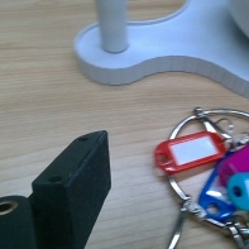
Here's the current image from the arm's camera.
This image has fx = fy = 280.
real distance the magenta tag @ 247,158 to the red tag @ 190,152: 3.5 centimetres.
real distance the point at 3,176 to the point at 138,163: 7.7 centimetres.
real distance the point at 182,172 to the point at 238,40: 12.2 centimetres.
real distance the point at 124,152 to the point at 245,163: 7.5 centimetres.
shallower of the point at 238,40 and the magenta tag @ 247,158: The magenta tag @ 247,158.
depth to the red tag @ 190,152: 16.3 centimetres.
